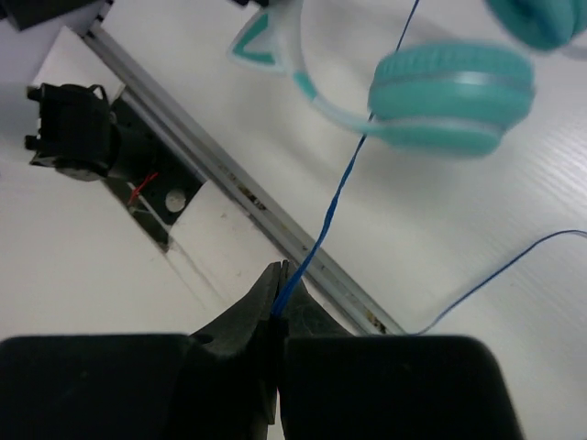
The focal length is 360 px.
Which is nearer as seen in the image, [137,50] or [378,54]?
[378,54]

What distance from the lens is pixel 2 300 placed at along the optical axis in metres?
0.60

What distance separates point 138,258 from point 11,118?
21.8 cm

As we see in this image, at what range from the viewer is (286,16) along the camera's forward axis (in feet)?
0.81

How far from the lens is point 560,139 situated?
290 mm

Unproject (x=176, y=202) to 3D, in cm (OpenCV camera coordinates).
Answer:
(-14.7, -2.5, 44.8)

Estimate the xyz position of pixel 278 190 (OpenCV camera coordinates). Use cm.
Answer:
(-1.8, -3.5, 39.5)

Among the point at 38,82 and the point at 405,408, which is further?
the point at 38,82

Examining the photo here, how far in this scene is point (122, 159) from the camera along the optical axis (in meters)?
0.41

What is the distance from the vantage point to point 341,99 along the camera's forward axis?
0.37 meters

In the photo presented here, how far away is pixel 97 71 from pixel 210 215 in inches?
11.83

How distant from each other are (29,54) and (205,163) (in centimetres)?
37.4

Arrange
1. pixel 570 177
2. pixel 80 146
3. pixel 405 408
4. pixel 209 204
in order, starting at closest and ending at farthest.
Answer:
pixel 405 408, pixel 570 177, pixel 80 146, pixel 209 204

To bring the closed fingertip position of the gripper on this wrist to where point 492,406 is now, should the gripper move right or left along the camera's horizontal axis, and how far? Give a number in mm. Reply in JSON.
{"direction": "right", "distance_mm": 21}

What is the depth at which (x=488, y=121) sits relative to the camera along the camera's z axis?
18.1 centimetres

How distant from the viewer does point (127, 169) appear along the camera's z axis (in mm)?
429

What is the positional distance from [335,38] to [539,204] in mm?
252

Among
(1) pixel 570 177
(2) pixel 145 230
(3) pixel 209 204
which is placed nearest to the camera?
(1) pixel 570 177

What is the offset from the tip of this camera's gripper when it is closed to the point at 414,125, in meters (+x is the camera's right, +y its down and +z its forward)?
(0.070, -0.073, 0.048)

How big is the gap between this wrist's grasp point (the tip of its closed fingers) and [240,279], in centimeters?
26.5

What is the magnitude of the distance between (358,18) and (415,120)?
0.758 feet

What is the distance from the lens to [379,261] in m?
0.35

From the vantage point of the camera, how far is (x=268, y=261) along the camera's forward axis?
392 millimetres

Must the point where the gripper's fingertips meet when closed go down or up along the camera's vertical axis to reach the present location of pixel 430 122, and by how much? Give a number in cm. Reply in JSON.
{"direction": "up", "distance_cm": 7.1}

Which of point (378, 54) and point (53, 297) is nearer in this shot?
point (378, 54)

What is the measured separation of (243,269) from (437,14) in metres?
0.32

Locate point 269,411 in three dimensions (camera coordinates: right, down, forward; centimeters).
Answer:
(-0.4, 3.2, 6.1)
